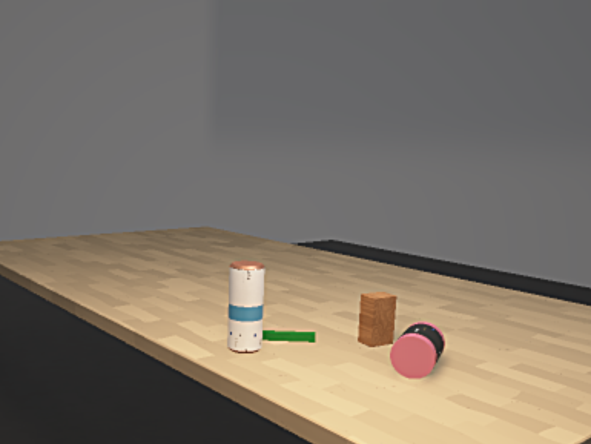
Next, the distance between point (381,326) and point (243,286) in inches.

9

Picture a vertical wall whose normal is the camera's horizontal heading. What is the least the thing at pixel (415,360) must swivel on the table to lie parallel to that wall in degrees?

69

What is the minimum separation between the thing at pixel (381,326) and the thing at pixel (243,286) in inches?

6

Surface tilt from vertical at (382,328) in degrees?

0

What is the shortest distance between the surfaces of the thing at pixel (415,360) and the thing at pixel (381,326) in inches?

2

